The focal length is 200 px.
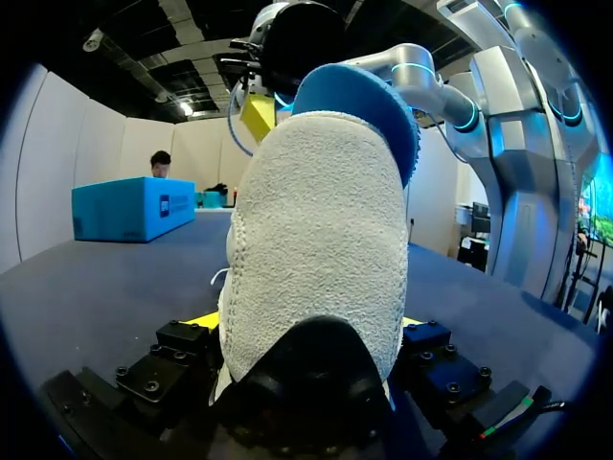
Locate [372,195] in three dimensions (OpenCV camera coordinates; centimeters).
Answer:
(2.1, -1.2, 6.0)

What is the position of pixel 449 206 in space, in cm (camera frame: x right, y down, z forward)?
(202.6, -39.7, 229.0)

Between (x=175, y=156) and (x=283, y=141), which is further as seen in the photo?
(x=175, y=156)

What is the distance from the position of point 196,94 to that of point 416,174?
17.096 ft

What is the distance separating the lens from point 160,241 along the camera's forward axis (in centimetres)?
35.4

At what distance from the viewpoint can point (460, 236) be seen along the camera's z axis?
89.90 inches

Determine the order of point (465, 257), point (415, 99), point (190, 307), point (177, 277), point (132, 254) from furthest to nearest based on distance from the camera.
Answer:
point (465, 257), point (415, 99), point (132, 254), point (177, 277), point (190, 307)

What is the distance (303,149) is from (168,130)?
3135 millimetres

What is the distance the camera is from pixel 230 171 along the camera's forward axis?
2.303 m

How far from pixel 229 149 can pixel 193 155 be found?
0.530 metres

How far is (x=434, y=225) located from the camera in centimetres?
233.8

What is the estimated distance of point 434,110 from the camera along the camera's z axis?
0.389 meters

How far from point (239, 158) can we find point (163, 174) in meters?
1.061

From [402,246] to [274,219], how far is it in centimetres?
4.2

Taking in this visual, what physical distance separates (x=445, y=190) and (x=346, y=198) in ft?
9.758

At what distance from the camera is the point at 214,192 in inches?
69.56

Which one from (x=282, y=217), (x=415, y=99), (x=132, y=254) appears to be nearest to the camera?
(x=282, y=217)

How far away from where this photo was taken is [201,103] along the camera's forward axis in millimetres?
4080

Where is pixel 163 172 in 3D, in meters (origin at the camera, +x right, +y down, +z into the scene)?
(-1.235, -0.549, 1.393)

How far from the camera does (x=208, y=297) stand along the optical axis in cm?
18.2

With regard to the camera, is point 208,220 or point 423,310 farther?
point 208,220

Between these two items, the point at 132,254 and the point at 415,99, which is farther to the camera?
the point at 415,99

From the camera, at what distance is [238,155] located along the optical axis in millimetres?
2269
